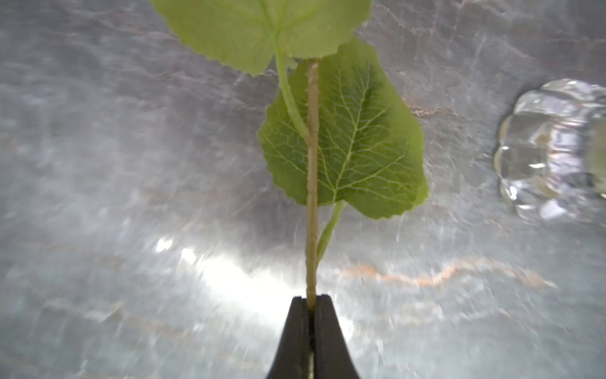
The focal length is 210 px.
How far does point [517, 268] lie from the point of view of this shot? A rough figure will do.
about 16 centimeters
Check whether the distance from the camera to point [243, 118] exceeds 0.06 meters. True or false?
true
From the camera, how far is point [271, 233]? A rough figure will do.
about 13 centimeters
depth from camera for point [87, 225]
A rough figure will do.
about 12 centimeters
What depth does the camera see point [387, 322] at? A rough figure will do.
about 15 centimeters
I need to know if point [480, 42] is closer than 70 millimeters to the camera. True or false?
false
